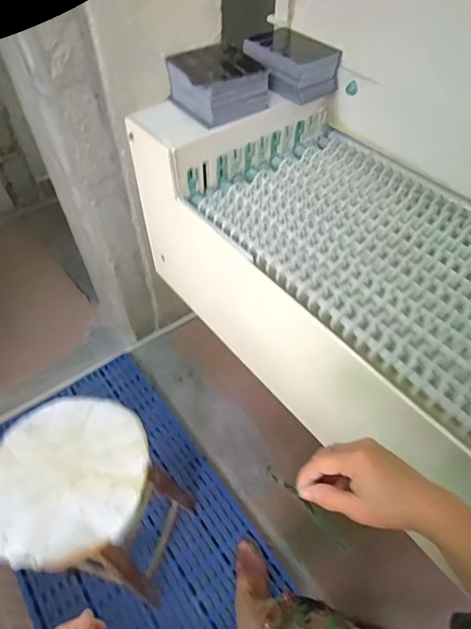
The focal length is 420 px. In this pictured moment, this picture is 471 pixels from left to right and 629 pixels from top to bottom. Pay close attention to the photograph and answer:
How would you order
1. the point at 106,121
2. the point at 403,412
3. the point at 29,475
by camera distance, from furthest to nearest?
the point at 106,121, the point at 29,475, the point at 403,412

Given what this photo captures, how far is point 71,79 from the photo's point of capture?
2.969 feet

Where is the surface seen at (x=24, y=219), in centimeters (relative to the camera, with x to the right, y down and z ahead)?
(-112.6, -50.6, 221.9)

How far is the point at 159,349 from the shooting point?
167.3 cm

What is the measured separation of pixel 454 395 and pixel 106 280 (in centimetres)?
122.2

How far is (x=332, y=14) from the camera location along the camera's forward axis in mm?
800

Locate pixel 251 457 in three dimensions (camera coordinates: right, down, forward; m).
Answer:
(0.055, 0.490, 1.422)

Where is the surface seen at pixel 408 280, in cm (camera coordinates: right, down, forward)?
(28.0, -5.6, 67.4)

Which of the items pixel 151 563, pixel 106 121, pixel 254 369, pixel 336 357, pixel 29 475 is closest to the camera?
pixel 336 357

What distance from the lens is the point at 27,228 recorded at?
2.234 metres

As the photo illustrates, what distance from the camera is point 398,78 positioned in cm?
75.9

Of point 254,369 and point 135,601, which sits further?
point 135,601

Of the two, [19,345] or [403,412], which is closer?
[403,412]

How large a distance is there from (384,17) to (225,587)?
54.85 inches

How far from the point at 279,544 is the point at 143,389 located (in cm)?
70.1

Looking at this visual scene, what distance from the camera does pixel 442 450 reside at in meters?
0.514

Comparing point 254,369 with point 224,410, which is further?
point 224,410

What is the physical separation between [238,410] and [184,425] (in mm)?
212

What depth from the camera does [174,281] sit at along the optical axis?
104.1 centimetres

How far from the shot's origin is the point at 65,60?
872mm

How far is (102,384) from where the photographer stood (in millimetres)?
1565

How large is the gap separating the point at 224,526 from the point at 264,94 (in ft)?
3.830

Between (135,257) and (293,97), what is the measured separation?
2.474ft
